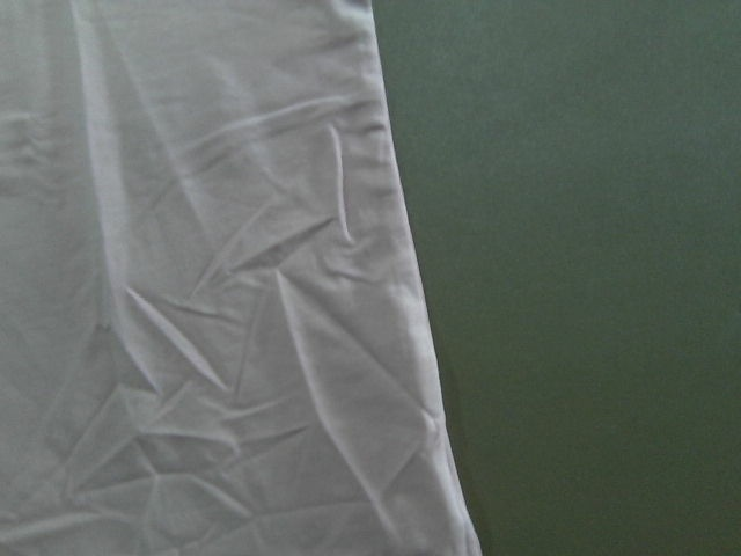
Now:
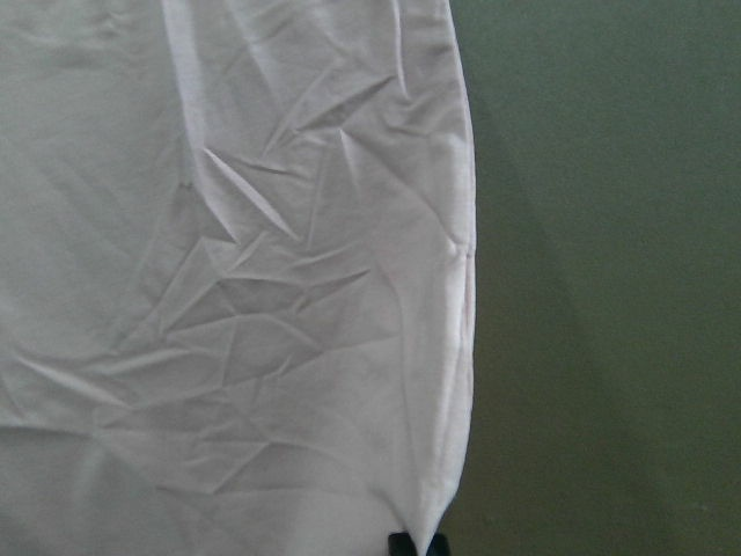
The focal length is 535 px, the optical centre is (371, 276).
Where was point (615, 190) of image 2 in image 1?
[567, 344]
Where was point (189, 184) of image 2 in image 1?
[107, 326]
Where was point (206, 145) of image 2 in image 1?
[128, 283]
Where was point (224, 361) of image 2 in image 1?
[139, 529]
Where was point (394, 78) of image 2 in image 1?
[335, 219]
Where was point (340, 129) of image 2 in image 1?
[277, 270]
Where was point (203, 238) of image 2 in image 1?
[120, 386]
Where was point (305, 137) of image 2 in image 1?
[238, 278]
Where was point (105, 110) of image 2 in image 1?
[19, 242]
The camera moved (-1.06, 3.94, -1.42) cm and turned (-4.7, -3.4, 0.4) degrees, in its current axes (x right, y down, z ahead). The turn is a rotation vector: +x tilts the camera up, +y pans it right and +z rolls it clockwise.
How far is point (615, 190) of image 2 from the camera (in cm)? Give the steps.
Same point in image 1: (567, 344)
Lens distortion: small
With the camera's turn undone = (567, 344) rotated by (4.7, 3.4, -0.4) degrees = (603, 299)
Shift in y = 299 − 190 = 109 px
Pixels from centre = 299 − 276 = 23 px
Depth = (focal length × move down − pixels from centre × move ahead) / shift = (535 × 3.94 − 23 × (-1.42)) / 109 = (2107.9 − (-32.66)) / 109 = 2140.56 / 109 = 19.6 cm
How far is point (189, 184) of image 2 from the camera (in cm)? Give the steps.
Same point in image 1: (107, 326)
Lens distortion: small
With the camera's turn undone = (107, 326) rotated by (4.7, 3.4, -0.4) degrees = (147, 283)
Shift in y = 283 − 184 = 99 px
Pixels from centre = 283 − 276 = 7 px
Depth = (focal length × move down − pixels from centre × move ahead) / shift = (535 × 3.94 − 7 × (-1.42)) / 99 = (2107.9 − (-9.94)) / 99 = 2117.84 / 99 = 21.4 cm
